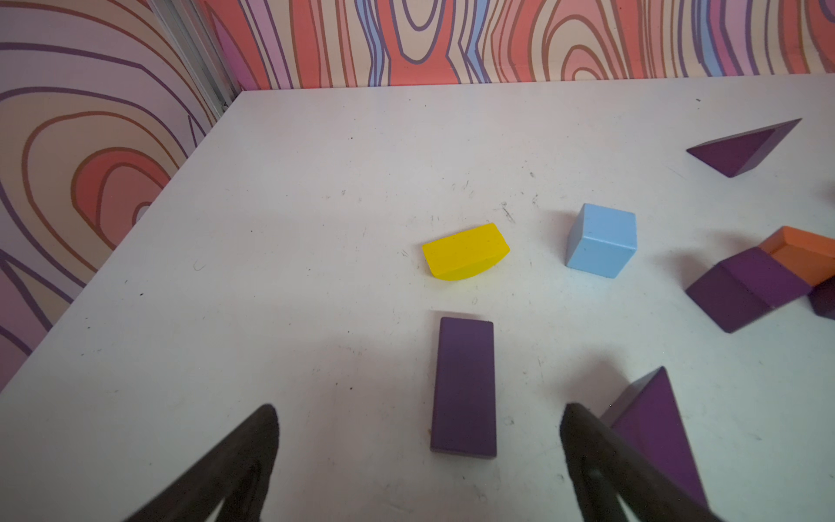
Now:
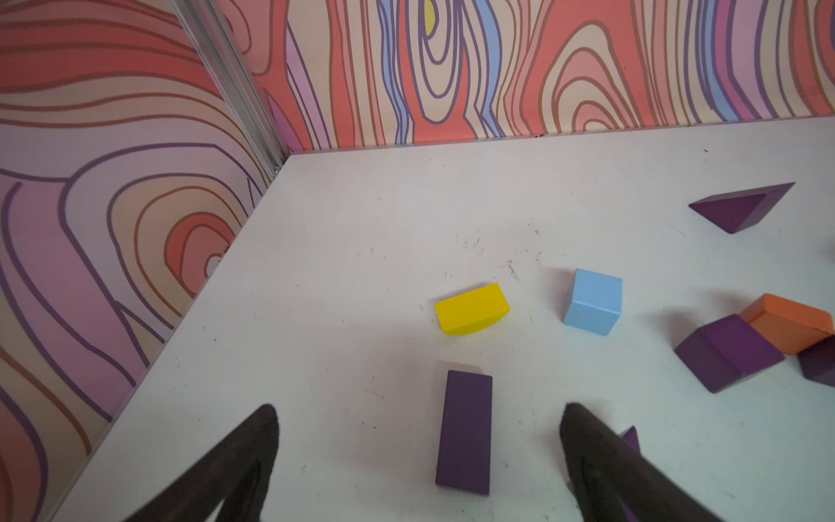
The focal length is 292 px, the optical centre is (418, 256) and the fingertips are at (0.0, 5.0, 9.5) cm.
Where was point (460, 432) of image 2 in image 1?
[459, 386]
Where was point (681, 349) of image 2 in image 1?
[693, 290]
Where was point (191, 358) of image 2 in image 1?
[107, 317]
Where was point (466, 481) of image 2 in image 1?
[466, 444]
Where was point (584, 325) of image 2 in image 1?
[590, 268]
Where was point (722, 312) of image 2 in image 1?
[730, 251]
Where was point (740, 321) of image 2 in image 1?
[762, 253]
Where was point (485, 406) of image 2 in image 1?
[486, 355]
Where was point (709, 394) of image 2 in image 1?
[724, 334]
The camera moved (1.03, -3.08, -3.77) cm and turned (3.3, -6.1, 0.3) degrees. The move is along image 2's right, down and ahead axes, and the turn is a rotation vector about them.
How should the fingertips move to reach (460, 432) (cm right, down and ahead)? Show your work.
Same point in image 1: (459, 386)
Lens distortion: small
With the camera's turn undone = (459, 386) rotated by (-3.3, 6.1, -0.3) degrees = (494, 409)
Parallax in x = 494 - 460 = 34 px
Pixels from centre = 494 - 418 = 76 px
Depth = (focal length * move right - pixels from centre * move ahead) / parallax = (292 * 1.03 - 76 * (-3.77)) / 34 = (300.76 - (-286.52)) / 34 = 587.28 / 34 = 17.3 cm
Right of the camera ~ 2.5 cm
Down from the camera ~ 9.8 cm
From the fingertips = (right, down, depth) - fingertips = (2.5, 9.8, 17.3) - (0.0, 5.0, 9.5) = (2.5, 4.8, 7.8) cm
Would closing now pinch that exact spot? no
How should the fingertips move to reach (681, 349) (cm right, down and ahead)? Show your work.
Same point in image 1: (693, 290)
Lens distortion: small
With the camera's turn undone = (693, 290) rotated by (-3.3, 6.1, -0.3) degrees = (762, 311)
Parallax in x = 762 - 681 = 81 px
Pixels from centre = 762 - 418 = 344 px
Depth = (focal length * move right - pixels from centre * move ahead) / parallax = (292 * 1.03 - 344 * (-3.77)) / 81 = (300.76 - (-1296.88)) / 81 = 1597.64 / 81 = 19.7 cm
Right of the camera ~ 17.7 cm
Down from the camera ~ 6.0 cm
From the fingertips = (right, down, depth) - fingertips = (17.7, 6.0, 19.7) - (0.0, 5.0, 9.5) = (17.7, 1.0, 10.2) cm
Would closing now pinch that exact spot? no
